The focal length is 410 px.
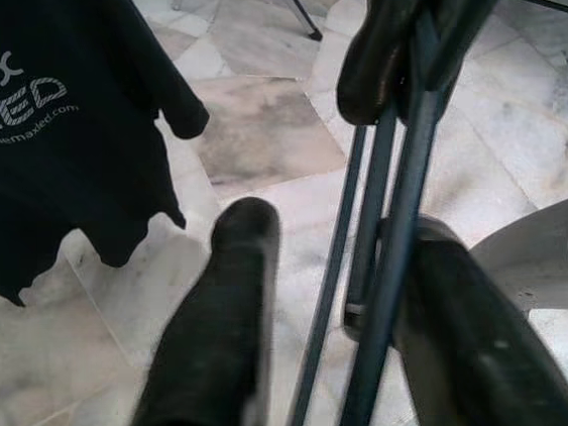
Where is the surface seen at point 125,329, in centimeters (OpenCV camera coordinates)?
(-31.2, 22.9, 82.2)

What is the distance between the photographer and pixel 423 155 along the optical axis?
0.076 meters

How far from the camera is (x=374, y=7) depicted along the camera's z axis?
0.092 meters

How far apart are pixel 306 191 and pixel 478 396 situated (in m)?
0.860

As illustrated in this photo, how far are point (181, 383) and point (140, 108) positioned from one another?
0.456m

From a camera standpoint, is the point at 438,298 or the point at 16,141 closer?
the point at 438,298

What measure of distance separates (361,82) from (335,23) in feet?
3.763

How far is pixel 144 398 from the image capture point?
62 mm

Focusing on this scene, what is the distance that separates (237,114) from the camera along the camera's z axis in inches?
39.78

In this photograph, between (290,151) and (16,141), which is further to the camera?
(290,151)

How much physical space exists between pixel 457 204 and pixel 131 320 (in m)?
0.728

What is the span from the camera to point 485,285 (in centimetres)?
6.6

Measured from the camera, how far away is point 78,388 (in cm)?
78.2

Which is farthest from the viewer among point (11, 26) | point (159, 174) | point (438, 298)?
point (159, 174)

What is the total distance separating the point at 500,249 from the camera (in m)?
0.363

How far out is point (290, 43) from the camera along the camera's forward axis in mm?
1099

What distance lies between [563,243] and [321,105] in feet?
2.569

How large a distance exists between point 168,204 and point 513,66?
3.134ft

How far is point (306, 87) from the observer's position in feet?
3.404

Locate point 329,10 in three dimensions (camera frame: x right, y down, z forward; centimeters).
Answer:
(12.9, -57.6, 114.7)

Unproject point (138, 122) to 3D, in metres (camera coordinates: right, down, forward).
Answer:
(-0.170, -0.106, 0.484)

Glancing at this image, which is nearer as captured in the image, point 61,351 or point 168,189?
point 168,189

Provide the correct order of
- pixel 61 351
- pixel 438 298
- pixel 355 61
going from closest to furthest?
pixel 438 298 → pixel 355 61 → pixel 61 351
